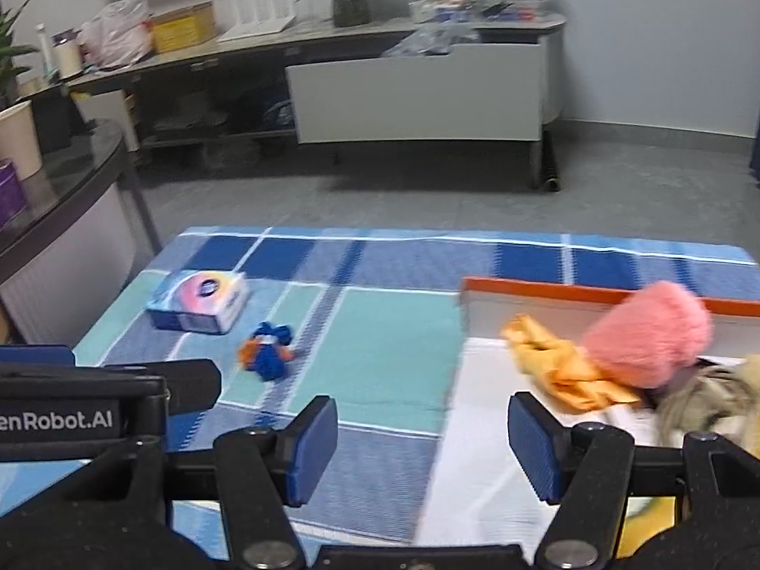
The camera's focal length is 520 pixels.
Tell me how wide the orange cloth seen at x=568, y=376 is. (in inches)
Answer: 1.2 in
Depth to the orange cloth seen at x=568, y=376, please. (in inches)
Answer: 11.3 in
